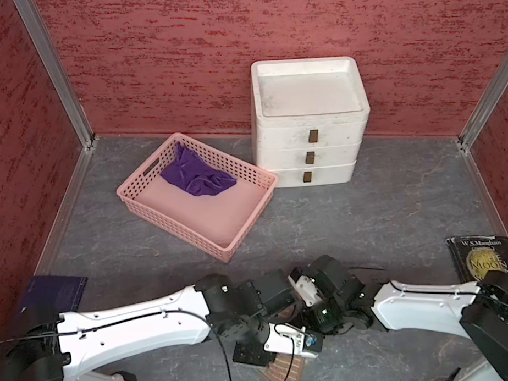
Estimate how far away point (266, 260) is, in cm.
96.9
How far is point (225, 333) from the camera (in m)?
0.54
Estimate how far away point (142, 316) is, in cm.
48.2
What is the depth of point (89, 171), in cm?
115.9
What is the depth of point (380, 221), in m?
1.05
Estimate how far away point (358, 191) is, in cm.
111.3
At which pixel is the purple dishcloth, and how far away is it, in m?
(189, 172), 1.100 m
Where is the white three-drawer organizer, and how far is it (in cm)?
(307, 140), 97.8 cm
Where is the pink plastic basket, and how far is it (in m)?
(218, 224), 1.039 m
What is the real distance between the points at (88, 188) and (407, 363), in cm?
90.9
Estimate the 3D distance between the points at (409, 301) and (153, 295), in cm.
57.8
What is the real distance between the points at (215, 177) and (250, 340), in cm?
54.9
